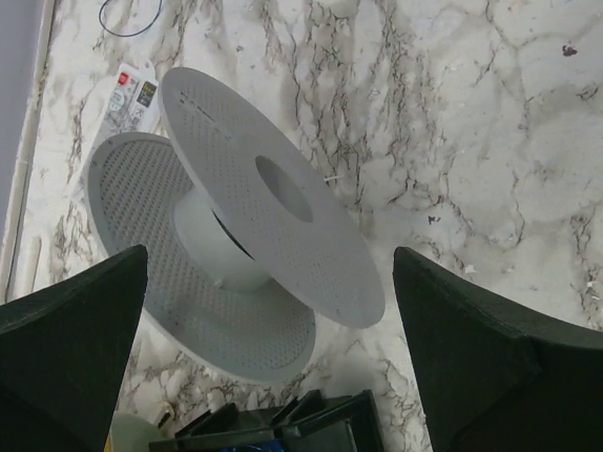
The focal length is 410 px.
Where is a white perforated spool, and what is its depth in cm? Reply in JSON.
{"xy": [255, 335], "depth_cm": 24.8}
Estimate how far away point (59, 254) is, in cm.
50.3
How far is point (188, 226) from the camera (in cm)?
24.5
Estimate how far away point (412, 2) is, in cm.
33.9
